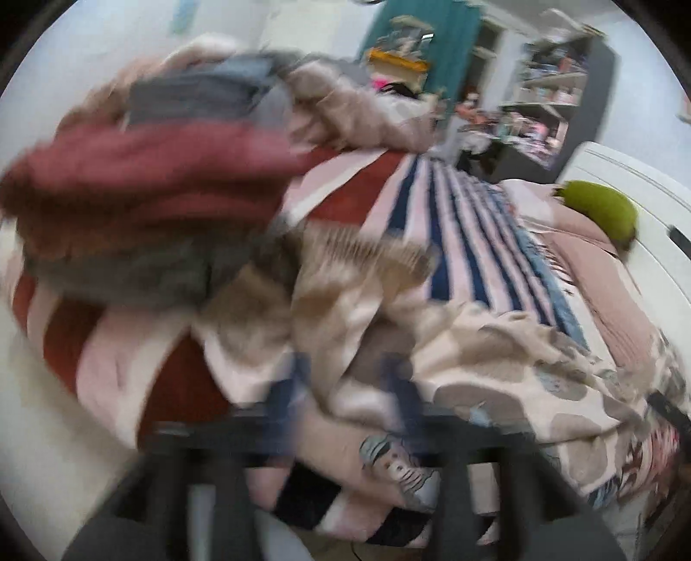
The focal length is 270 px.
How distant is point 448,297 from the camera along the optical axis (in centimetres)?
28.0

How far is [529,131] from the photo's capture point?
1.469 meters

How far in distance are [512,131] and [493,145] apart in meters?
0.677

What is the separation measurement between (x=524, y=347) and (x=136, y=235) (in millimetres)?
339

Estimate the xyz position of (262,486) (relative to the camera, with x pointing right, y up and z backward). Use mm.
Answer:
(-46, -111, -114)

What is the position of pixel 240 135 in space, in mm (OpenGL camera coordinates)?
(-61, 92, -129)

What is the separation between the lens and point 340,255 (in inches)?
6.72

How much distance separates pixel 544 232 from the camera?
68.5cm

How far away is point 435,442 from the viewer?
0.223ft

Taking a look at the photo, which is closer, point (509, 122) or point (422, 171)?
point (422, 171)

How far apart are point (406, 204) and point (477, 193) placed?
0.556m

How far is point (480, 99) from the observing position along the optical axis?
6.738ft

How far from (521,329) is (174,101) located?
57.0 cm

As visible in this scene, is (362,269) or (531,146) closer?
(362,269)

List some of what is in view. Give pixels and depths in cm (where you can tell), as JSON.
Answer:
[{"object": "green pillow", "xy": [600, 207]}, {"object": "white headboard", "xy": [639, 186]}, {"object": "striped blanket", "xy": [454, 207], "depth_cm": 58.3}]

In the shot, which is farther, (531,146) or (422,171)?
(531,146)

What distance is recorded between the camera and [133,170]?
102 millimetres

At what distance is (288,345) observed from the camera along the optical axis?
0.162 m
